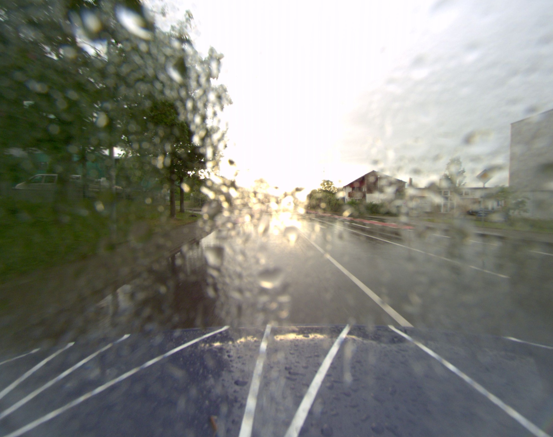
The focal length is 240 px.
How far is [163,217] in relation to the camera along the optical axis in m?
16.9

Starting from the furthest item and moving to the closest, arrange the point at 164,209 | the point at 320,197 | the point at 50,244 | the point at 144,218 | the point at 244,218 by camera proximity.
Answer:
the point at 320,197 > the point at 244,218 > the point at 164,209 > the point at 144,218 > the point at 50,244

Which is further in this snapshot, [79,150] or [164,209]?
[164,209]

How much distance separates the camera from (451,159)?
23.1 metres

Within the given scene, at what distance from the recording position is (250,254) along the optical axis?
25.2ft

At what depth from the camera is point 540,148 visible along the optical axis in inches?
918

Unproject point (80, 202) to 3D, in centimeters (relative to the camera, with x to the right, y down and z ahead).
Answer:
(-973, -82, 1139)

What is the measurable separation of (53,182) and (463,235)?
629 inches

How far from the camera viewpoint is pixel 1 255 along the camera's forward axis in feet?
14.9

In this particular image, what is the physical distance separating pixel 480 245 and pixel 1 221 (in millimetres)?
14898

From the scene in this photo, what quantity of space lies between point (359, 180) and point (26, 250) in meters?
58.0

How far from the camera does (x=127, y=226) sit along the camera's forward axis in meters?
11.7

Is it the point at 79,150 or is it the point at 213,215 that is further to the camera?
the point at 213,215

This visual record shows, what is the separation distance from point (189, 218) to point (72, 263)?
1237 centimetres

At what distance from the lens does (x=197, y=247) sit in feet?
29.2

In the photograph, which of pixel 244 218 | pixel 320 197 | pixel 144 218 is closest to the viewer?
pixel 144 218

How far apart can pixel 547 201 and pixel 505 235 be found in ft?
66.2

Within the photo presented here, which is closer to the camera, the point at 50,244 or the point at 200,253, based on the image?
the point at 50,244

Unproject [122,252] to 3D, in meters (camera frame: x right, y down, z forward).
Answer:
(-4.85, 1.06, 7.37)

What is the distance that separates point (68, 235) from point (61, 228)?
0.30 m

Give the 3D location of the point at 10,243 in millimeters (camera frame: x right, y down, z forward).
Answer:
(-5873, 548, 5079)

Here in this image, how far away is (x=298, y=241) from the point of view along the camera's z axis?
9754mm

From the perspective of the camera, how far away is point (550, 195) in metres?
22.8
